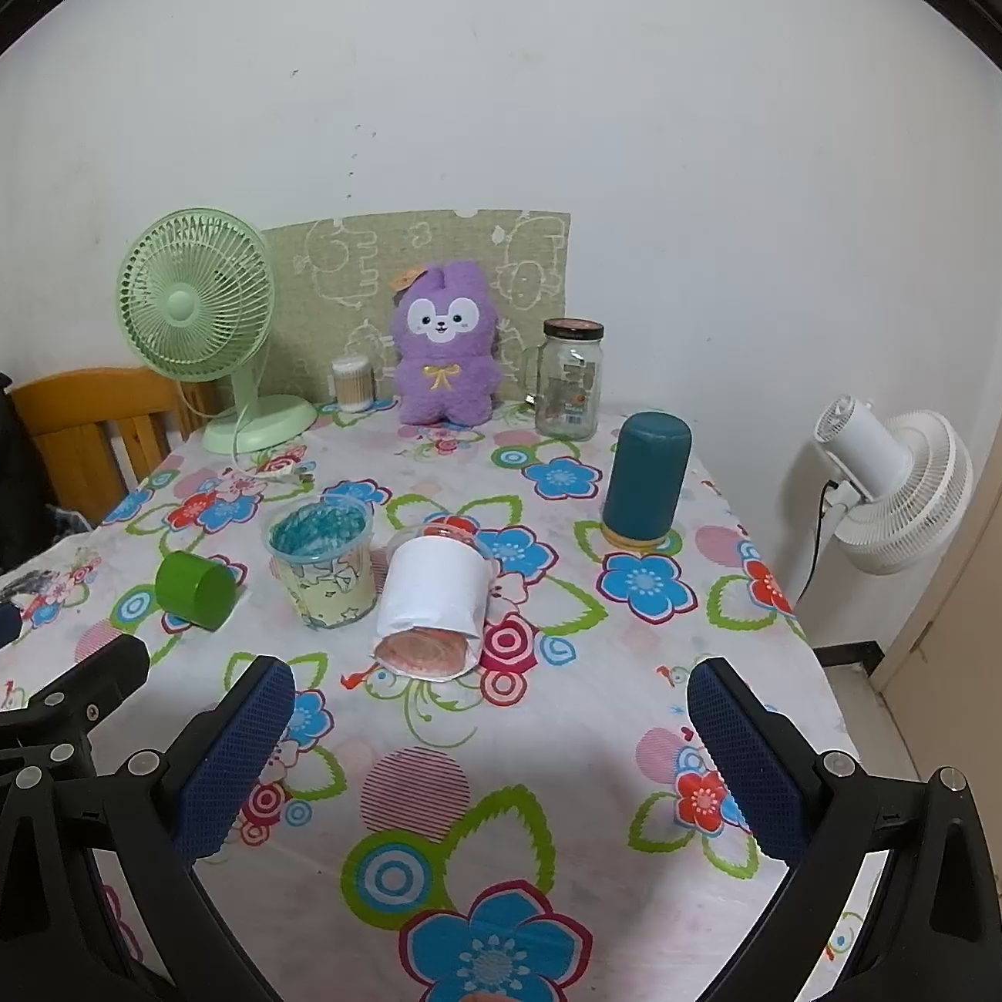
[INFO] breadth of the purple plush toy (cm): 12.1
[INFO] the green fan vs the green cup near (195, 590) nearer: green cup
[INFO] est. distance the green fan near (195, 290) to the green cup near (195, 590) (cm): 34.8
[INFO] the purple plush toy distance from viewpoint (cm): 56.3
